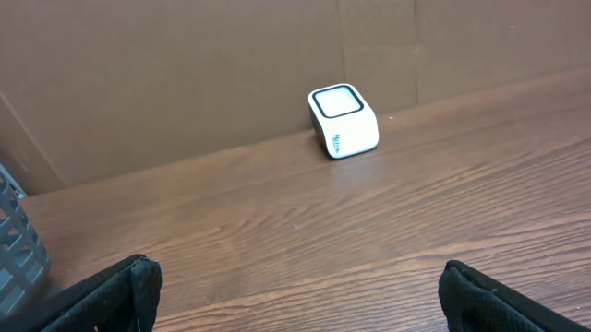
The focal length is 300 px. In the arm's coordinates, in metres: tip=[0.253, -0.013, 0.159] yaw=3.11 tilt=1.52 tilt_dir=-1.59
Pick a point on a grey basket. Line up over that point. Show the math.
Grey basket: at (25, 262)
Spot straight below the gripper: below the image
Error right in the image ≈ -0.307 m
Error up in the image ≈ 0.152 m
Image right, in the arm's axes = (cos(yaw), sin(yaw)) = (cos(3.11), sin(3.11)) = (-1.000, 0.032)
Image up, in the arm's axes = (-sin(yaw), cos(yaw)) = (-0.032, -1.000)
Move = error right × image right + error up × image up = -0.307 × (-1.000, 0.032) + 0.152 × (-0.032, -1.000) = (0.302, -0.162) m
Target = tip + move = (0.253, -0.013) + (0.302, -0.162) = (0.555, -0.175) m
Length of the move = √(0.302² + (-0.162)²) = 0.343 m
Already lined up (within 0.02 m)? 0.343 ≥ 0.02, so no
